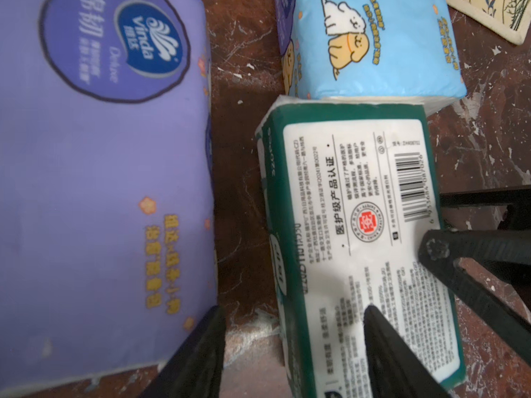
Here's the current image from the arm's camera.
**After turning the image 90 degrees clockwise, is the green pack at x=349, y=172 below or above the lilac pack at x=87, y=258?**
Below.

**If you had to point to where the green pack at x=349, y=172 isn't, would you point right or left of centre?**
Left.

**Reading the objects left to right like words in a sentence, does the lilac pack at x=87, y=258 come after or before the light blue pack at x=365, y=32?**
Before.

**Discarding the one that sits higher in the picture, which of the light blue pack at x=365, y=32 or the green pack at x=349, y=172 is kept?**
The green pack.

